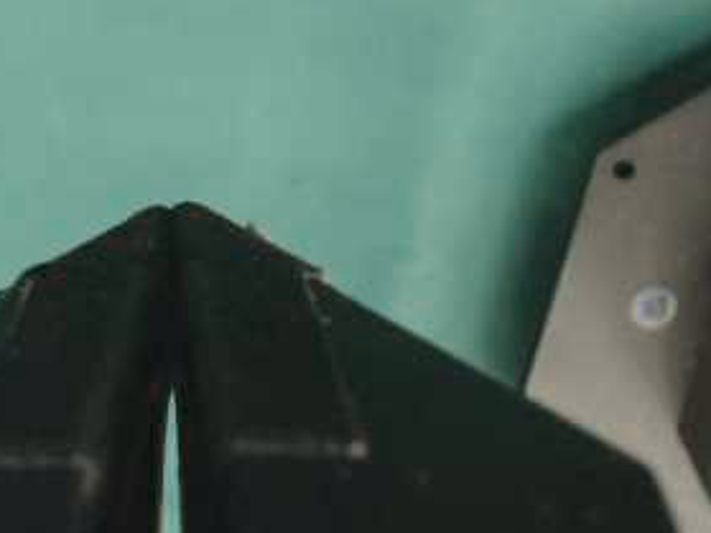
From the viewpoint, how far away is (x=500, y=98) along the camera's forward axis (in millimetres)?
408

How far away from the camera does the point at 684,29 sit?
404mm

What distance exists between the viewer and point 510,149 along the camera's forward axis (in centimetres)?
41.4

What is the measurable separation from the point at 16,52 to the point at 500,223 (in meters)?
0.128

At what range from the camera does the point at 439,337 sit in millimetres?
436

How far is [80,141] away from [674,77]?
5.73 inches

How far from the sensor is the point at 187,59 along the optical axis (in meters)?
0.399

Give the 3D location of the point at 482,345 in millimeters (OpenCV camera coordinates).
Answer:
(33, 20, 437)

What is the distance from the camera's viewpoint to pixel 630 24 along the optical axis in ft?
1.320

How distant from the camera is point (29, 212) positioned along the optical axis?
1.358ft

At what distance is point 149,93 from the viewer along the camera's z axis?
402mm

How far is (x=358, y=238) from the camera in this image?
42.2 centimetres

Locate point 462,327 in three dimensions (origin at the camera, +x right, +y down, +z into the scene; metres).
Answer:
(0.027, 0.016, 0.434)

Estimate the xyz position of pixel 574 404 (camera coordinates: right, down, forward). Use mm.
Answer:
(54, 34, 421)
